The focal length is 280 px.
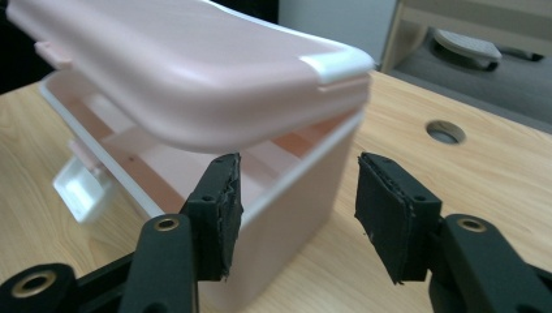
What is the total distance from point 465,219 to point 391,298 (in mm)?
201

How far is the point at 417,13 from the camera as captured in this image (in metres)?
1.263

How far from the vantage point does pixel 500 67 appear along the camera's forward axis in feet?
5.109

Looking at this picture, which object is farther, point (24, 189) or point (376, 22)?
point (376, 22)

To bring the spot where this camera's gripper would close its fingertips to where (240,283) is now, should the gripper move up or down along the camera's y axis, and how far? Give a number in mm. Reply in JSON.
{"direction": "down", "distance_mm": 79}

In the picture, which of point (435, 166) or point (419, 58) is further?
point (419, 58)

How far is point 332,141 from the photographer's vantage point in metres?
0.191

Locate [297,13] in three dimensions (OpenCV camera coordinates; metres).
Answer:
(0.125, -0.810, 1.605)

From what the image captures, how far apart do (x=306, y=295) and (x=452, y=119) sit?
1.057ft

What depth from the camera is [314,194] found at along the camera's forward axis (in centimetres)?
21.5

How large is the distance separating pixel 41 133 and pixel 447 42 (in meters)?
1.875

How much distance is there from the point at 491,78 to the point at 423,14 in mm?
578

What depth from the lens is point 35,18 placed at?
19.1 centimetres

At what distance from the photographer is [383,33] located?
54.43 inches

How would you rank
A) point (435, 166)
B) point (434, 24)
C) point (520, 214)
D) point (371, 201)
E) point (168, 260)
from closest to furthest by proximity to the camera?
point (168, 260)
point (371, 201)
point (520, 214)
point (435, 166)
point (434, 24)

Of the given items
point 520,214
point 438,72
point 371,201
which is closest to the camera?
point 371,201

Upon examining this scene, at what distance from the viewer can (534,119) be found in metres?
1.256

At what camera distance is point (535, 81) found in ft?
4.762

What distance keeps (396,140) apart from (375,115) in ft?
0.180

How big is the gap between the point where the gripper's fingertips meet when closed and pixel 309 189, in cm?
8.9

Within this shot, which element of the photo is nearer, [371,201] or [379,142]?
[371,201]

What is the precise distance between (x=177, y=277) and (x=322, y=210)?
0.211 meters

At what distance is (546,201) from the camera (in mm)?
297

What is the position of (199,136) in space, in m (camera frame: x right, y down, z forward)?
(-0.032, -0.009, 0.121)

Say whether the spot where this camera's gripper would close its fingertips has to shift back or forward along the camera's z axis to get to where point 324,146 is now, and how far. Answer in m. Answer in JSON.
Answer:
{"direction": "forward", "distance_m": 0.075}

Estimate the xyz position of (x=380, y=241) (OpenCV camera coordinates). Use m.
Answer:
(0.031, 0.026, 0.084)

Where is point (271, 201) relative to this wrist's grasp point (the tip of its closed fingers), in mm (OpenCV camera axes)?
(-11, 19, 49)
